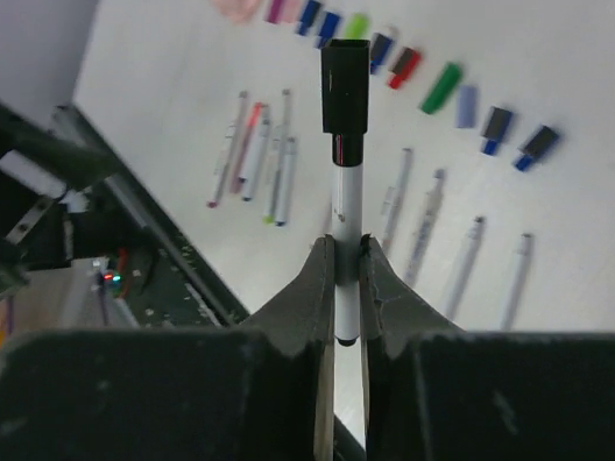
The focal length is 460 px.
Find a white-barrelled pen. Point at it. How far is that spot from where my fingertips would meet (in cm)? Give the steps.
Where the fingertips would meet: at (349, 243), depth ≈ 14.9 cm
White-barrelled pen: at (289, 161), depth ≈ 44.1 cm
Forward = object depth - fingertip depth = 44.1 - 14.9 = 29.2 cm
Right of the fingertips ≈ -6.2 cm
Down from the fingertips ≈ -4.7 cm
Straight-line distance = sqrt(forward^2 + right^2 + down^2) = sqrt(29.2^2 + (-6.2)^2 + (-4.7)^2) = 30.2 cm
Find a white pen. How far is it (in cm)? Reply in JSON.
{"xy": [469, 246], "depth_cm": 33.2}
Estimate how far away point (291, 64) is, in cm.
44.6
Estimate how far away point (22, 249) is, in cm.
31.5
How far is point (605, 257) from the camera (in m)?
0.282
